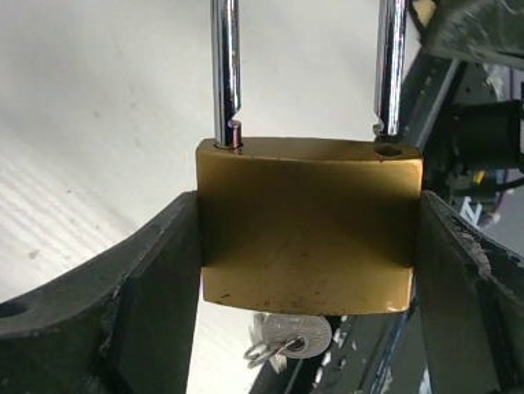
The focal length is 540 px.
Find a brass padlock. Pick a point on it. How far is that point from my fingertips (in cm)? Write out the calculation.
Where the fingertips would meet: at (308, 198), depth ≈ 14.9 cm
Brass padlock: at (306, 220), depth ≈ 12.9 cm
Forward = object depth - fingertip depth = 12.9 - 14.9 = -2.0 cm
Right of the fingertips ≈ 0.0 cm
Down from the fingertips ≈ 0.3 cm
Straight-line distance = sqrt(forward^2 + right^2 + down^2) = sqrt((-2.0)^2 + 0.0^2 + 0.3^2) = 2.0 cm
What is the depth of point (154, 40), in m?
0.286
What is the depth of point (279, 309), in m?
0.133
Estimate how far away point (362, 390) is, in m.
0.378
